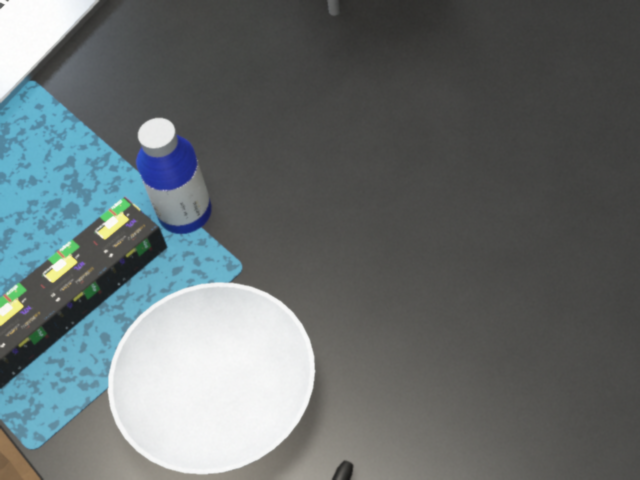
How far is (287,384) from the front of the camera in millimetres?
891

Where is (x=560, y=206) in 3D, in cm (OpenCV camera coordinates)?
(21.0, -2.9, 97.2)

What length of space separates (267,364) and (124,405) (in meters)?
0.120

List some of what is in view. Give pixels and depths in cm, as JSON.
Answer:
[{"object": "bowl", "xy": [211, 378], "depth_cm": 91.2}]

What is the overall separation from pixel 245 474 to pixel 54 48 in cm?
49.3

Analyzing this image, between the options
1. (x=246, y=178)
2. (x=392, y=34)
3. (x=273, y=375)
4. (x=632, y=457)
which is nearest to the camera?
(x=632, y=457)

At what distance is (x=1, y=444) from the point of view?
6.354 ft

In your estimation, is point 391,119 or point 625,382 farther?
point 391,119

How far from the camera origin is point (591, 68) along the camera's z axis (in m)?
1.049

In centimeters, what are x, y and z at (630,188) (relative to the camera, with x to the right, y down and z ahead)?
(27.3, -4.5, 97.5)

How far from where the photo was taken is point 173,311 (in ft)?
2.986

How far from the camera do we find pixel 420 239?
968 mm

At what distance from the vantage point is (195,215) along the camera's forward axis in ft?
3.199

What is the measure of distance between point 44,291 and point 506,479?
40.7cm

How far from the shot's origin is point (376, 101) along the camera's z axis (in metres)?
1.052

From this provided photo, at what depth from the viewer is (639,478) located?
2.754 feet

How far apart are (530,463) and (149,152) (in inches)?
15.37
